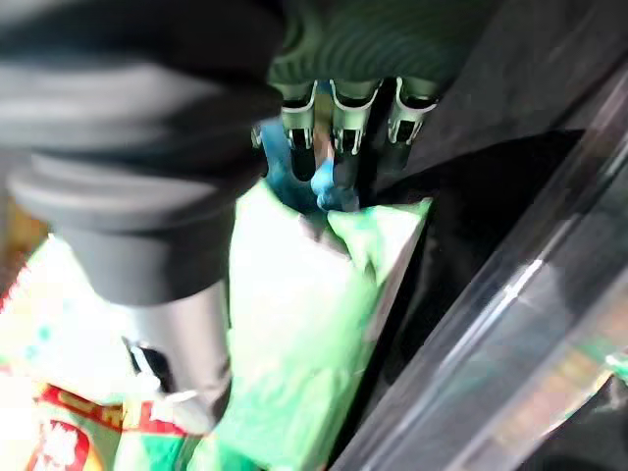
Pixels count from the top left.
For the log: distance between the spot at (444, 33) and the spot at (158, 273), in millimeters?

81

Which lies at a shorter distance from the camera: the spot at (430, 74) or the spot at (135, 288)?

spot at (135, 288)

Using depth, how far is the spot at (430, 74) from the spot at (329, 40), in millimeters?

40

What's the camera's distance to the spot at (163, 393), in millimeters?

80

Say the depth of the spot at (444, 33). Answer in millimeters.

70

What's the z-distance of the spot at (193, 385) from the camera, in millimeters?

81

